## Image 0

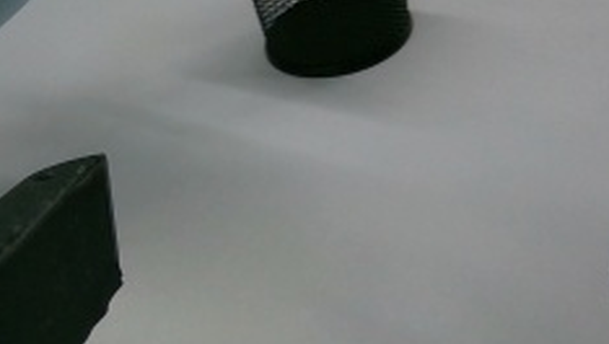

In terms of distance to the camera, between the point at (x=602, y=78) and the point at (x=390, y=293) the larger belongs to the point at (x=602, y=78).
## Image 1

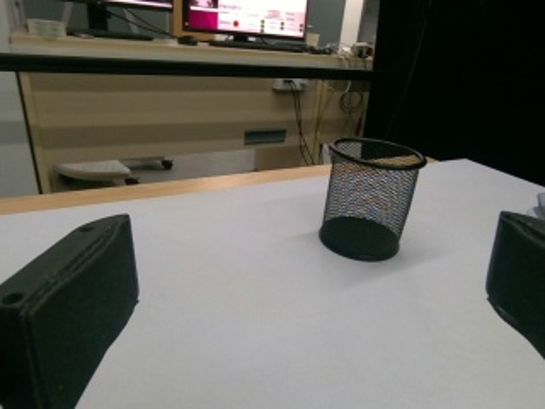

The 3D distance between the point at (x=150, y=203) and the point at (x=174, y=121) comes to 1114 millimeters.
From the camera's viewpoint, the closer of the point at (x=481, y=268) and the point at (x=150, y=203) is the point at (x=481, y=268).
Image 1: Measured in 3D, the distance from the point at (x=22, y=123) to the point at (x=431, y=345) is 1356 millimeters.
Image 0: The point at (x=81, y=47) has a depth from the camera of 374 millimeters.
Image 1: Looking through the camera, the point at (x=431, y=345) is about 258 millimeters away.
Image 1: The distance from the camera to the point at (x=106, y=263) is 75 millimeters.
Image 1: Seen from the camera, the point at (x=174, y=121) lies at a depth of 1461 millimeters.
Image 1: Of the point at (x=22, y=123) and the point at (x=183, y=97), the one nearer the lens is the point at (x=22, y=123).
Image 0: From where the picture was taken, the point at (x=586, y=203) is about 192 millimeters away.
